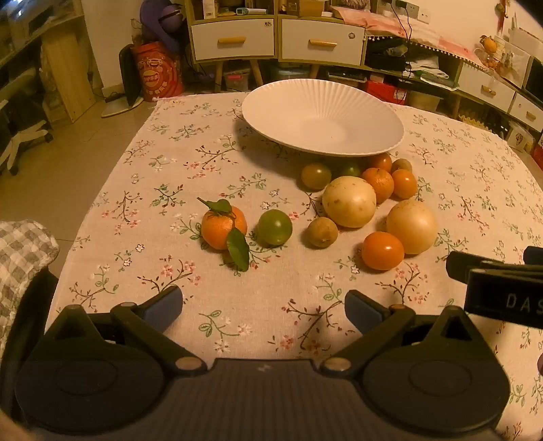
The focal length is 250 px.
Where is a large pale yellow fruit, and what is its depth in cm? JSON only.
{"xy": [349, 204], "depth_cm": 20.8}
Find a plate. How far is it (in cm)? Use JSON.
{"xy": [321, 117], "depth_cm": 34.0}
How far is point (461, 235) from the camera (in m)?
0.214
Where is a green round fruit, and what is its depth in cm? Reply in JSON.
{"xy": [274, 227], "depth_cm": 20.6}
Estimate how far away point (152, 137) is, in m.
0.328
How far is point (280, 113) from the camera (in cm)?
32.7
